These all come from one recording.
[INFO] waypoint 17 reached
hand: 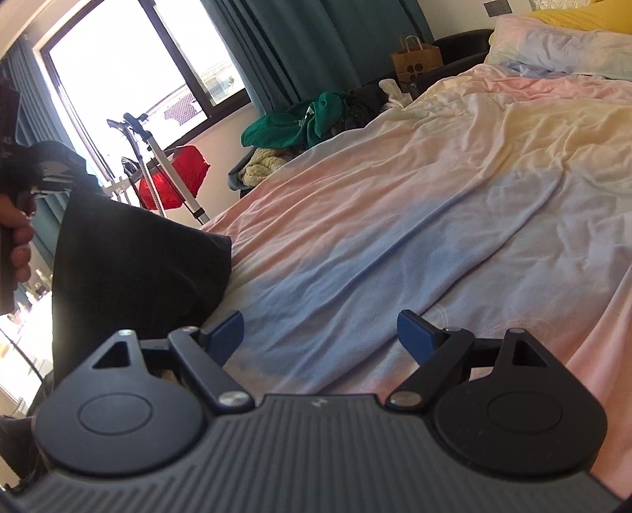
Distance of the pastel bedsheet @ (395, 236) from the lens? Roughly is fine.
34 centimeters
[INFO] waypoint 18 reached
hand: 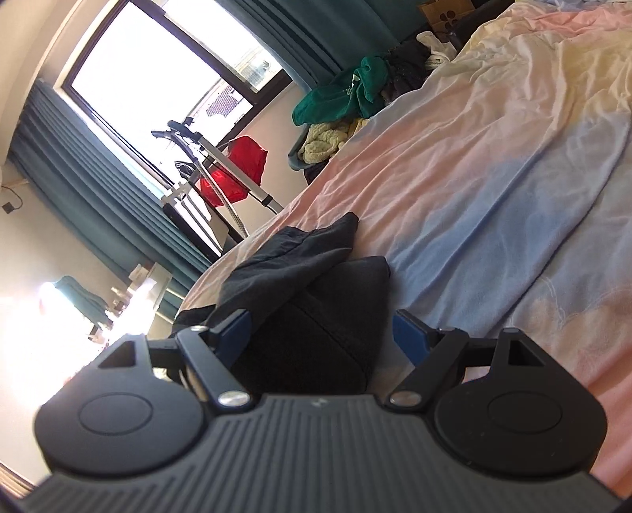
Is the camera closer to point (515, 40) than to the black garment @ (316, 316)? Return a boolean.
false
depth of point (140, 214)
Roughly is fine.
176 centimeters
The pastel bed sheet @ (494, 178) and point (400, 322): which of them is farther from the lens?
the pastel bed sheet @ (494, 178)
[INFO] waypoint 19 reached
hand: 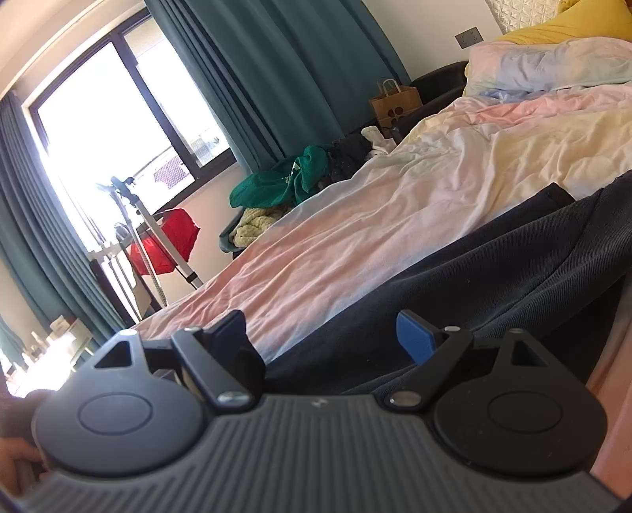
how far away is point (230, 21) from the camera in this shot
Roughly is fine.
140 centimeters
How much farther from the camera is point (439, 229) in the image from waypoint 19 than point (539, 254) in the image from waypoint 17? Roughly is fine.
16 centimeters
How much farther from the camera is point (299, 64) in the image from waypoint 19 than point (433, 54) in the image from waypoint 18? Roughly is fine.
51 centimeters
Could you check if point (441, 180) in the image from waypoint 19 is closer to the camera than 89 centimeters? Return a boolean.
true
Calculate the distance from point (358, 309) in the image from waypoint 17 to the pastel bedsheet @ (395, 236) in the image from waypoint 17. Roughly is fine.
11 centimeters
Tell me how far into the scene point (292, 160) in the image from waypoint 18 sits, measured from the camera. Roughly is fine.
155 centimeters
